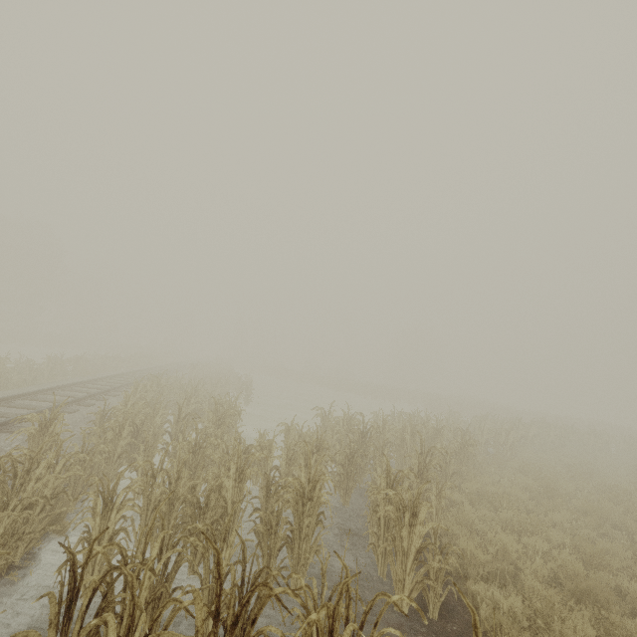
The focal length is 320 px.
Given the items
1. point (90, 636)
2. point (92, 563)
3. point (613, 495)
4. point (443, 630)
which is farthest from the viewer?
point (613, 495)

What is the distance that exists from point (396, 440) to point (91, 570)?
9.37m

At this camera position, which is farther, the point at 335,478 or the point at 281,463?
the point at 335,478

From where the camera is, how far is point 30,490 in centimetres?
446

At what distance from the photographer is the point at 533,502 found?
31.9 ft

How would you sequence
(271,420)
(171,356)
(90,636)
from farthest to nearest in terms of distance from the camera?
(171,356) → (271,420) → (90,636)

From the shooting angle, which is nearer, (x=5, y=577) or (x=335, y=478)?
(x=5, y=577)

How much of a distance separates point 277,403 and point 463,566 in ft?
66.5

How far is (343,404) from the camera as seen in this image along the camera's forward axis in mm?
31094

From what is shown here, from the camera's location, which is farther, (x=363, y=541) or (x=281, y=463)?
(x=281, y=463)

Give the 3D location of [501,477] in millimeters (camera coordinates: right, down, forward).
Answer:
(6850, 5954, 11945)

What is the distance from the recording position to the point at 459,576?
5836mm

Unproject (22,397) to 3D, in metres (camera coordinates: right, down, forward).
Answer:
(-9.83, 2.63, 10.57)

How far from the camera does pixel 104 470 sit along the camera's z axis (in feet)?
22.0

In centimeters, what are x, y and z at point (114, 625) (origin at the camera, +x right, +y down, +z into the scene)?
(-146, 220, 229)

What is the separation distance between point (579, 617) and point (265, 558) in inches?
173

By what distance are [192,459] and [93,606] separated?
2.79 metres
